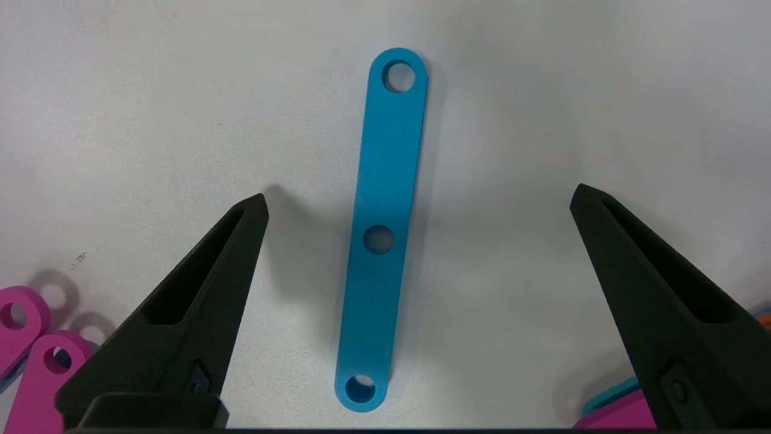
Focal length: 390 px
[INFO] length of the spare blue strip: 11.8 cm
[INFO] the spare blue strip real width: 1.8 cm
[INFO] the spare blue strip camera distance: 13.0 cm
